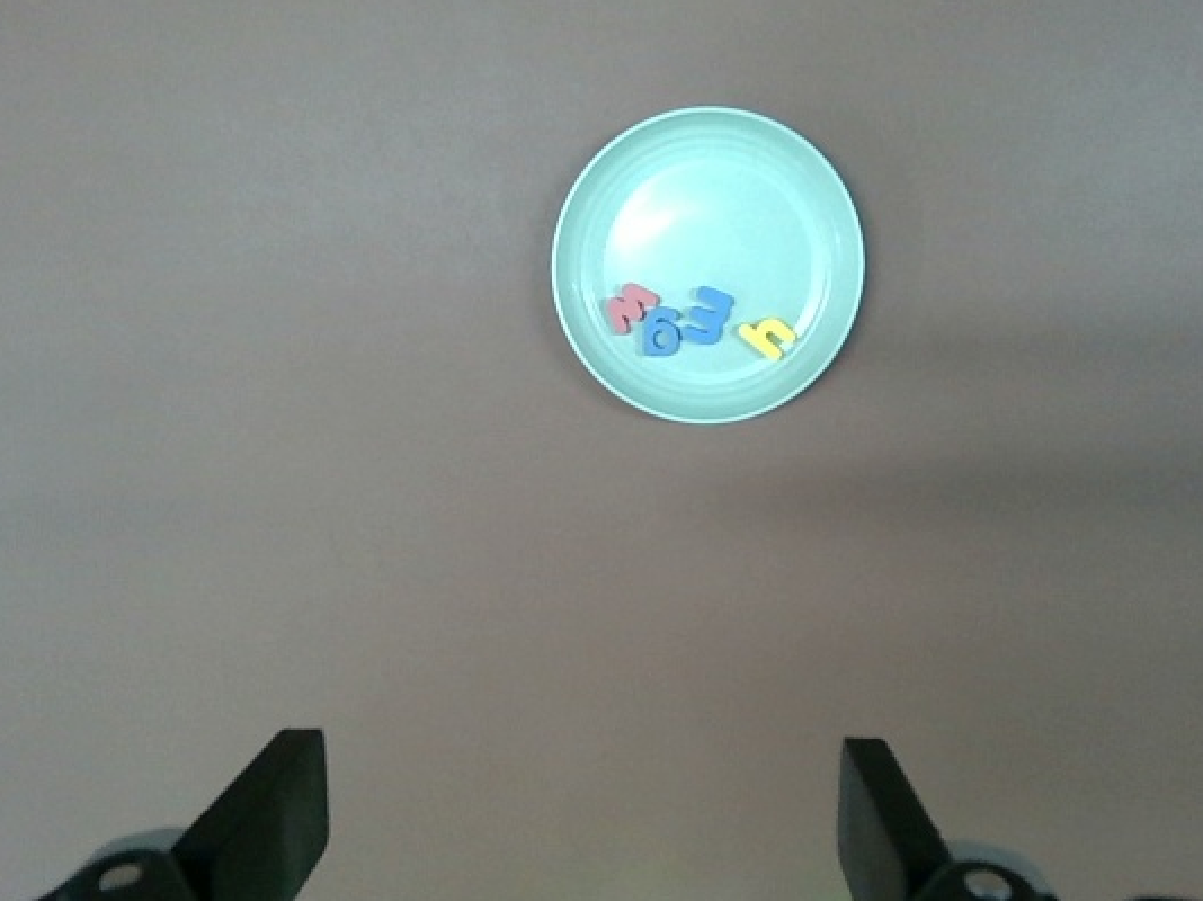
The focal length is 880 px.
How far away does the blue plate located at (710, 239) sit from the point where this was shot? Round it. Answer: 0.57 m
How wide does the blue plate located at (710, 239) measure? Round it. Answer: 0.20 m
